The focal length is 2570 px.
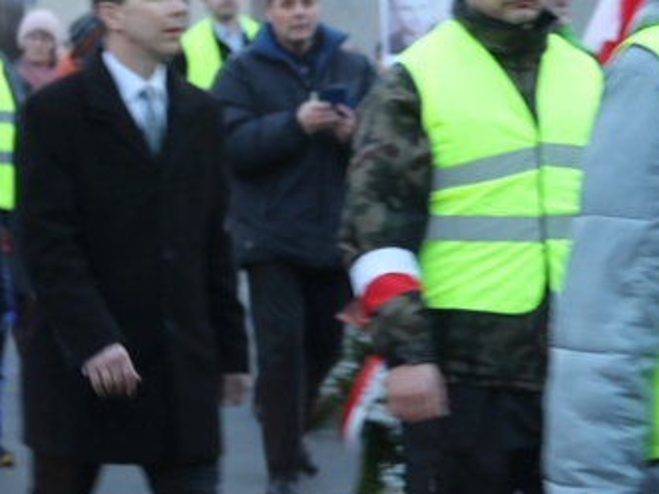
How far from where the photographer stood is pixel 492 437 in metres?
5.79

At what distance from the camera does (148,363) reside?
21.8ft

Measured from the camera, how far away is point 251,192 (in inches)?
416

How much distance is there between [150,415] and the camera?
655 cm

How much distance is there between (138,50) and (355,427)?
1136 mm

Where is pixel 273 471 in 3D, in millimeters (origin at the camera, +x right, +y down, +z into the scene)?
(-229, 923, 10632)

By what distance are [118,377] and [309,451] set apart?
555cm

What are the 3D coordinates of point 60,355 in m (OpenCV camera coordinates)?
(-0.69, 0.28, 6.68)

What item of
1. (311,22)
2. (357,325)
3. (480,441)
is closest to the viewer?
(480,441)

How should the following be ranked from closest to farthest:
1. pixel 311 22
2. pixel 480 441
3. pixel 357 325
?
1. pixel 480 441
2. pixel 357 325
3. pixel 311 22

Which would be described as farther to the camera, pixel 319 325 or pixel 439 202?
pixel 319 325

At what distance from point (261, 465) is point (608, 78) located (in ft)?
25.7

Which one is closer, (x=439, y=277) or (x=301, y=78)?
(x=439, y=277)

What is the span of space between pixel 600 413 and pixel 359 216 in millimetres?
2136

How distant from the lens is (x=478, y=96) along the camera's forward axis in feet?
19.4

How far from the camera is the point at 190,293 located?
669 cm

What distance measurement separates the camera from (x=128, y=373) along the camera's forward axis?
21.2ft

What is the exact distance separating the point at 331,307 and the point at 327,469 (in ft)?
3.63

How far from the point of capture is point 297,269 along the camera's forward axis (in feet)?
34.6

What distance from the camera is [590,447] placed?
12.5 feet

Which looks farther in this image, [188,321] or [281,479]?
[281,479]

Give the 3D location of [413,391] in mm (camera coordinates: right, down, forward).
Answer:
(184, 319, 5673)

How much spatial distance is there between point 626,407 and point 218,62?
947 cm
